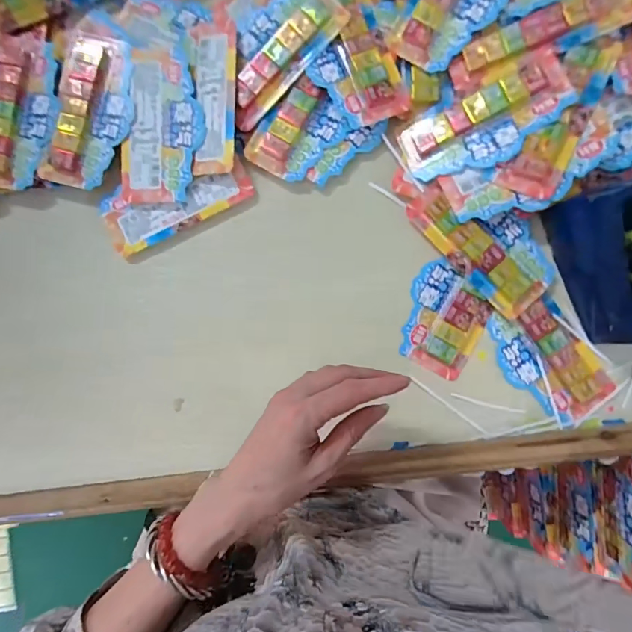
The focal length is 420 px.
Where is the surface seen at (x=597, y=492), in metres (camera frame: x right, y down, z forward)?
(0.327, 0.205, 0.488)

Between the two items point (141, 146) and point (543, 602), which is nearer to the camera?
point (543, 602)

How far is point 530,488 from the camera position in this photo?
611 mm

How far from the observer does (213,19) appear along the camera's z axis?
1.362 feet

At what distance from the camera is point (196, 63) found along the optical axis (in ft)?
1.313

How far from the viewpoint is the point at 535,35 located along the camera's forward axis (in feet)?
1.209

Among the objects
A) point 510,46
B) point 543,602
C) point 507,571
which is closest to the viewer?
point 543,602

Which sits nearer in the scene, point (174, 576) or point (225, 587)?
point (174, 576)

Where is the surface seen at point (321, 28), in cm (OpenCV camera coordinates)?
(0.5, -27.1, 39.5)

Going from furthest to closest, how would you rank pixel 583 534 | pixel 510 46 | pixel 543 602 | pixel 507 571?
pixel 583 534 > pixel 510 46 > pixel 507 571 > pixel 543 602

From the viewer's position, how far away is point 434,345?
1.313 feet

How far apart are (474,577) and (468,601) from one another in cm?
2.6

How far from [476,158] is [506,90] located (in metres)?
0.061

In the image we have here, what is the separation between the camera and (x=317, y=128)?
40.7 centimetres

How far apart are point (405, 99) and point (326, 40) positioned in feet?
0.307

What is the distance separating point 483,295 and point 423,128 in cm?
16.9

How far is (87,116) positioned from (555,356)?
1.626 ft

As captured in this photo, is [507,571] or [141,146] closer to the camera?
[507,571]

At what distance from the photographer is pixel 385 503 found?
415 mm

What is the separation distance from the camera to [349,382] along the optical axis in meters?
0.280

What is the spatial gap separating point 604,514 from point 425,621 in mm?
380

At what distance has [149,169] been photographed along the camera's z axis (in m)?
0.400

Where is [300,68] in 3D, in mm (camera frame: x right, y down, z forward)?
(-15, -236, 399)
